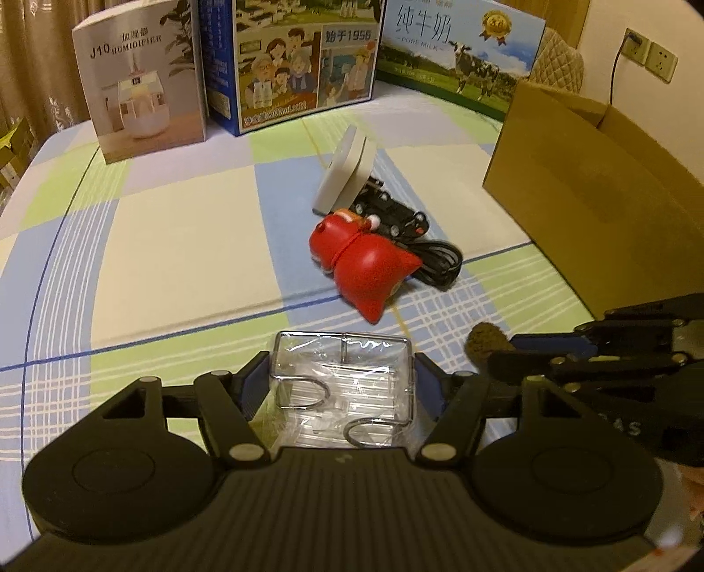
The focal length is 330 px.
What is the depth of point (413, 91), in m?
0.50
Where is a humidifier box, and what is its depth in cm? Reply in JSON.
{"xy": [137, 52], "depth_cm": 22.5}
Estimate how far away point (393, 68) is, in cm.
49.1
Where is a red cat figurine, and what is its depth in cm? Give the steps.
Position in the image: (368, 267)
Endpoints: (314, 229), (394, 290)
Size in the image = √((394 − 314)² + (290 − 229)²) = 101 px
Actual size ≈ 6.5 cm
Depth = focal length × actual size ÷ size in the image = 330 × 6.5 ÷ 101 = 21.2 cm
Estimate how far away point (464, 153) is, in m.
0.37
